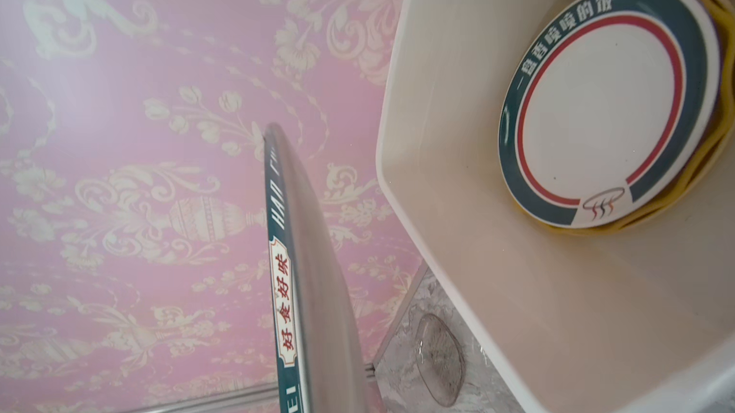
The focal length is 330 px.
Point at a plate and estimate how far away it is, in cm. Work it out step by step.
Position in the image: (615, 84)
Edges: (521, 59), (696, 146)
Span in the image = sqrt((696 - 521)**2 + (146 - 59)**2) = 195 px
Real span ~ 16.8 cm
Depth = focal length * real span / span in the image = 330 * 16.8 / 195 = 28.4 cm
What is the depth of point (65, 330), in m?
0.544
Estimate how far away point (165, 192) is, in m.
0.414
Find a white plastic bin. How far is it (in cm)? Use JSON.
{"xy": [624, 327], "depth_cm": 24.5}
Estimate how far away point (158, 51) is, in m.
0.308
